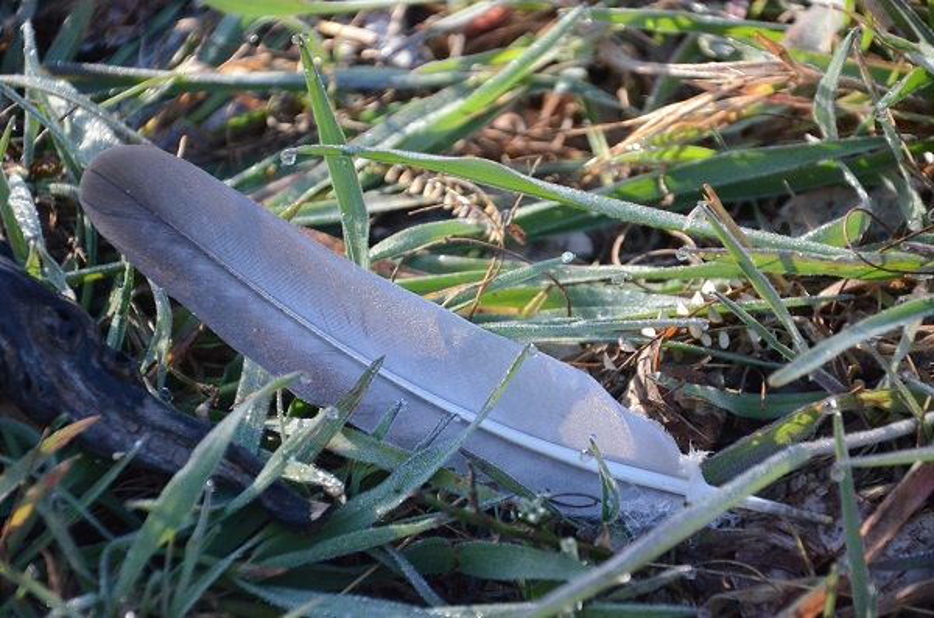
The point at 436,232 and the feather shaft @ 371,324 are 43 millimetres apart.
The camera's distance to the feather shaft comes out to 306 millimetres.
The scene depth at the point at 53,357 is 289 millimetres.
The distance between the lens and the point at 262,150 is 384 millimetres.
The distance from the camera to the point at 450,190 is 353 millimetres.
